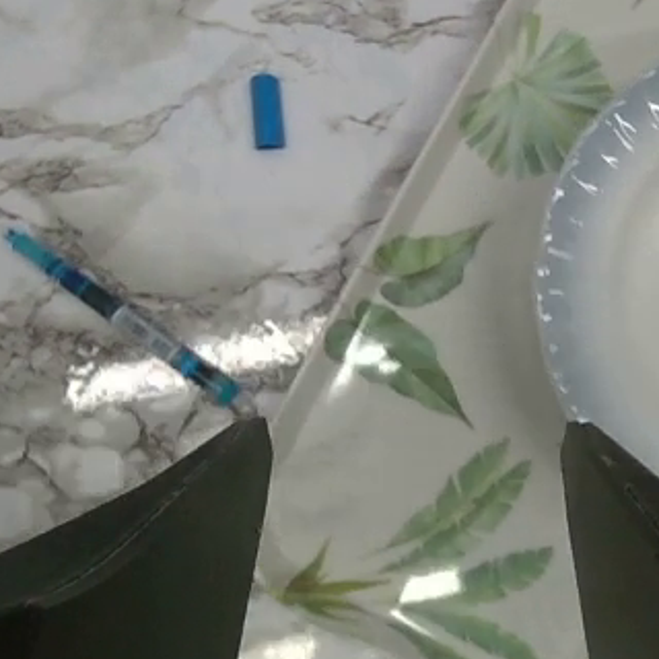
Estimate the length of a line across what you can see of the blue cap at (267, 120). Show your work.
Physical size: about 3.2 cm
Edges: (263, 72), (270, 148)
Size in pixels = sqrt((270 - 263)^2 + (148 - 72)^2) = 76 px
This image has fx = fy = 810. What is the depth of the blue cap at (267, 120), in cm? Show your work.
Depth = focal length * physical size / size in pixels = 810 * 3.2 / 76 = 34.1 cm
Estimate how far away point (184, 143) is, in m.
0.345
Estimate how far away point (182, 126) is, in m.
0.345
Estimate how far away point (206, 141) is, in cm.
34.6
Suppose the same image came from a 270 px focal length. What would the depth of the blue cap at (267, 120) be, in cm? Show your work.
Depth = focal length * physical size / size in pixels = 270 * 3.2 / 76 = 11.4 cm
